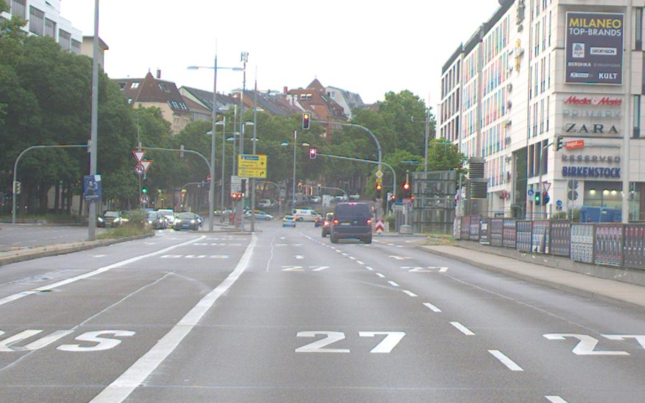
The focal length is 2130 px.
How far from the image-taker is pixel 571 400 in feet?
56.0

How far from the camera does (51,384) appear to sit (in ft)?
60.1

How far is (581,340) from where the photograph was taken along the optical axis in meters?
24.9

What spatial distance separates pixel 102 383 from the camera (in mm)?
18602

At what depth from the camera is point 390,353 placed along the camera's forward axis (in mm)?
22372

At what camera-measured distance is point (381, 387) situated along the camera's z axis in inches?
711

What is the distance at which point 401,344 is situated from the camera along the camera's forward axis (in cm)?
2401

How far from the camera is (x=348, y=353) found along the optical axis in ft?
73.1
